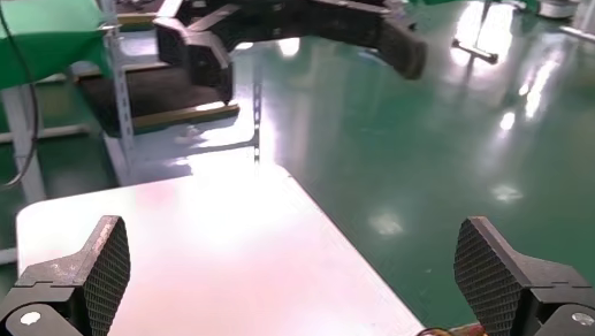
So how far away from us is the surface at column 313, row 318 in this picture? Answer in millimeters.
It's about 776 mm away.
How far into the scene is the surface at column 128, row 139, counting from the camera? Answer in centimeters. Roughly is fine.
About 162 cm.
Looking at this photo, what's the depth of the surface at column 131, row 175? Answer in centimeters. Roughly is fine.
The camera is 168 cm from the surface at column 131, row 175.
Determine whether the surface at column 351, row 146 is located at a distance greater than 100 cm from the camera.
yes
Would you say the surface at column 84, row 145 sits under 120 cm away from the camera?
no
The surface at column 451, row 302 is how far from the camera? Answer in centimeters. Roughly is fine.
168 cm or so.
